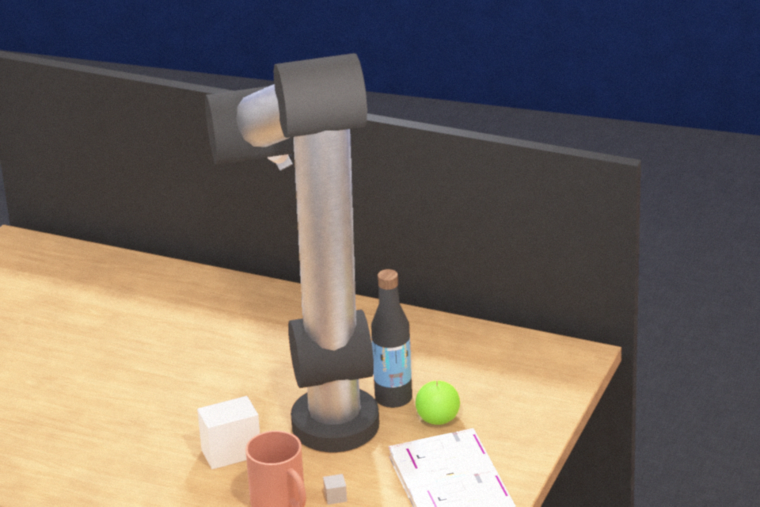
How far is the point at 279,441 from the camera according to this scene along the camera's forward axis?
358.6cm

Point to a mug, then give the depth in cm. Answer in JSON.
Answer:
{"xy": [275, 470], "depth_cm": 351.6}

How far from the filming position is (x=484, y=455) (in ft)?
11.92

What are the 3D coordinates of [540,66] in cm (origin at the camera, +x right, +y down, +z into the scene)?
(40.7, -47.3, 610.3)

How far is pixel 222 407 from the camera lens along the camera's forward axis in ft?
12.01

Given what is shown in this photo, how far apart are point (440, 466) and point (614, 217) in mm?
508

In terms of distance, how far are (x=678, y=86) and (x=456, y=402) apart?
247.6cm

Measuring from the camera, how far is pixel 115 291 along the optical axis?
4088 millimetres

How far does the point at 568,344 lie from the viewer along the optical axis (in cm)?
390.2

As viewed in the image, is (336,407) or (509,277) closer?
(336,407)

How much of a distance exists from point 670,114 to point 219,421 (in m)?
2.69

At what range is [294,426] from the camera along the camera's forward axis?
12.164 ft

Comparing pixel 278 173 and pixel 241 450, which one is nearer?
pixel 241 450

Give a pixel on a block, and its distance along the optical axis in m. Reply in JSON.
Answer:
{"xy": [227, 431], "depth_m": 3.639}

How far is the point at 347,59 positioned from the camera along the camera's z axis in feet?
10.95

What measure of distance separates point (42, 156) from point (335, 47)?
2.13 meters

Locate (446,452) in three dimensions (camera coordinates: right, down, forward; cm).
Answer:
(10.1, 30.2, 364.3)

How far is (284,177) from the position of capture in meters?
4.02

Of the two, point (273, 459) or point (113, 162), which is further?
point (113, 162)
